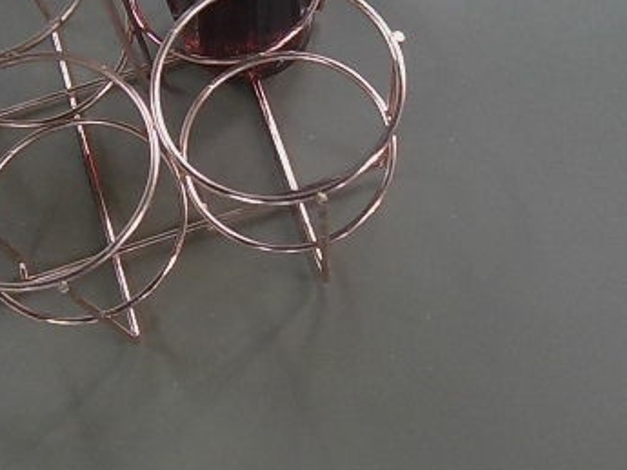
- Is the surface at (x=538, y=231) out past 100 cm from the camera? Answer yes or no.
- No.
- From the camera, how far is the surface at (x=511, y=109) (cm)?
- 40.6 cm.
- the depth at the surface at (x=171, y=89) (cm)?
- 41.4 cm.
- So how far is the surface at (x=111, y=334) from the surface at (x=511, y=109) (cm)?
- 21.4 cm.
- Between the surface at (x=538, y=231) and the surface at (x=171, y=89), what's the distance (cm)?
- 18.7 cm.
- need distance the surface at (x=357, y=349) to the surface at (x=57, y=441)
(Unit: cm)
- 13.6 cm.
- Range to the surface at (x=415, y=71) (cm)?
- 41.3 cm.
